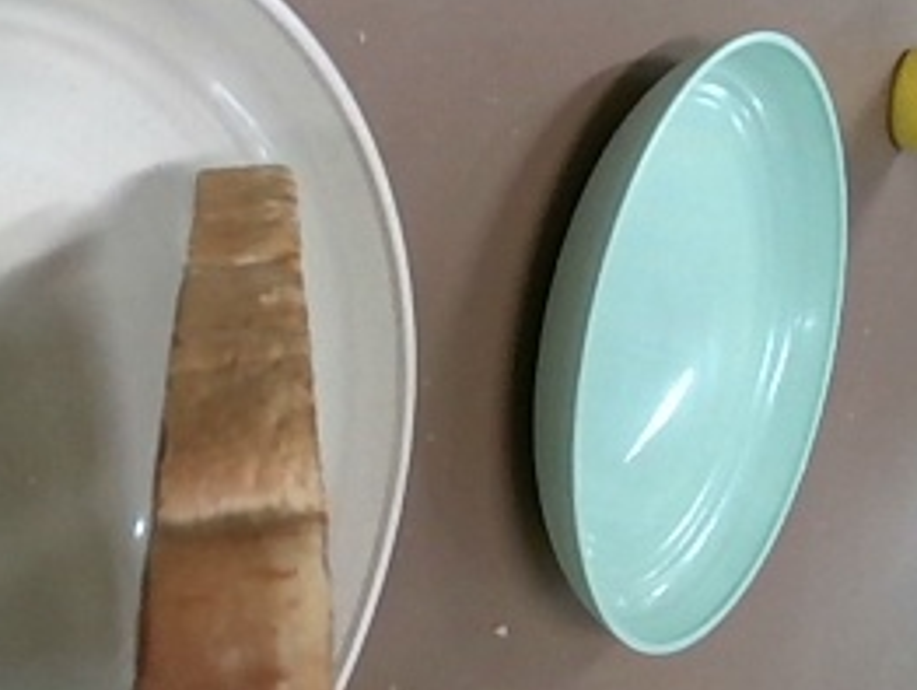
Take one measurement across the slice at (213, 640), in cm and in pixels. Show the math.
Real size ≈ 1.8 cm
Endpoints: (141, 640), (330, 640)
Size in pixels = 330 − 141 = 189 px
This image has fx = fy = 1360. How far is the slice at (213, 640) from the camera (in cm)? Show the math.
Distance from the camera = focal length × real size ÷ size in pixels = 1360 × 1.8 ÷ 189 = 13.0 cm
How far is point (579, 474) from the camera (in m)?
0.381
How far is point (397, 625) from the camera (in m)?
0.363
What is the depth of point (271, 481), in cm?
14.1
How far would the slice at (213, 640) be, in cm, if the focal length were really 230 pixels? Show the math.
Distance from the camera = focal length × real size ÷ size in pixels = 230 × 1.8 ÷ 189 = 2.2 cm
